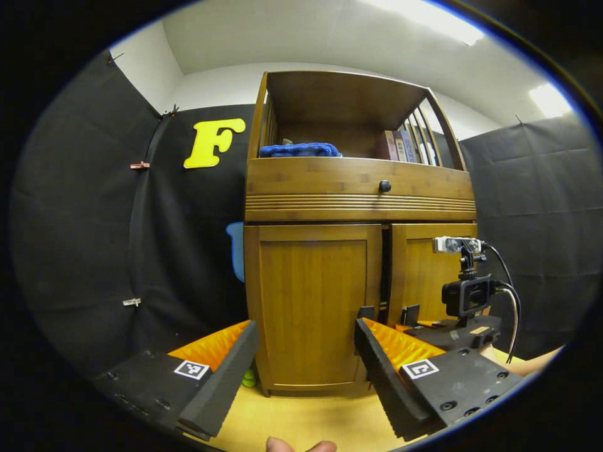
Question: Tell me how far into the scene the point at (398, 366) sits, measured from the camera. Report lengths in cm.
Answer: About 6.8 centimetres from the camera.

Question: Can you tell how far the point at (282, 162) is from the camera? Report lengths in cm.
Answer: I'd estimate 39.7 centimetres.

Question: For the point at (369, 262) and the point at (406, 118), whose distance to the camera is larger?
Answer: the point at (406, 118)

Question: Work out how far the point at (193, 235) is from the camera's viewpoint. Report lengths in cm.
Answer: 78.4 centimetres.

